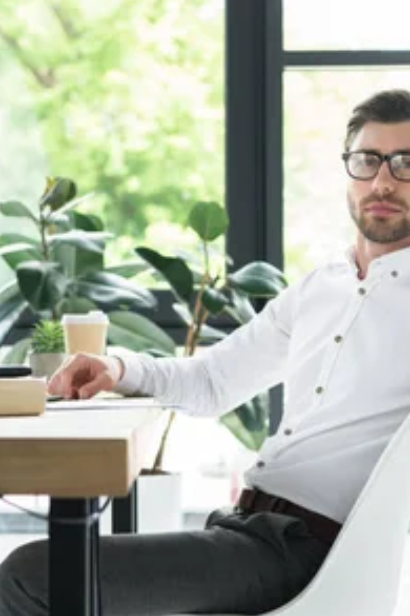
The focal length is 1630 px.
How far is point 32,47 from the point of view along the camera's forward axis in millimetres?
4158

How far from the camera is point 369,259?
8.42ft

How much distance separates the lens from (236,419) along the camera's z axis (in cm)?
376

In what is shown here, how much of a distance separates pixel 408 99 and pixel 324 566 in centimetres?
74

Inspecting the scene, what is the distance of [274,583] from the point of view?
90.4 inches

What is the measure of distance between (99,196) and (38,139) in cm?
21

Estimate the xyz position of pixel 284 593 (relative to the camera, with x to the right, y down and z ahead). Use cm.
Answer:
(11, 41, 231)

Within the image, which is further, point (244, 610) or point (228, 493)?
point (228, 493)

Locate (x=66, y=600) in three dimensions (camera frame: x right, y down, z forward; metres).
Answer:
(-0.13, 0.28, 1.54)

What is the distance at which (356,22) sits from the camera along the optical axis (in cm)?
413

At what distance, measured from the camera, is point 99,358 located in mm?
2612

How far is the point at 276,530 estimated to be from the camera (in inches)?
91.6

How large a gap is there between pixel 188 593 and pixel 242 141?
2.08m

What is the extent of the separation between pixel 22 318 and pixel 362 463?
5.94 ft

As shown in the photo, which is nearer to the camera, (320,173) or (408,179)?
(408,179)

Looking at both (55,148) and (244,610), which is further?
(55,148)

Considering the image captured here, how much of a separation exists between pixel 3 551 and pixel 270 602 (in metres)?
2.00

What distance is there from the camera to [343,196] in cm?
417

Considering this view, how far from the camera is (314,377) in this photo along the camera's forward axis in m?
2.58

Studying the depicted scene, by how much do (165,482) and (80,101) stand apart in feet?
3.49

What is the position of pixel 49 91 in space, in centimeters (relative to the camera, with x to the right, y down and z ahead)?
(-40, -55, 415)
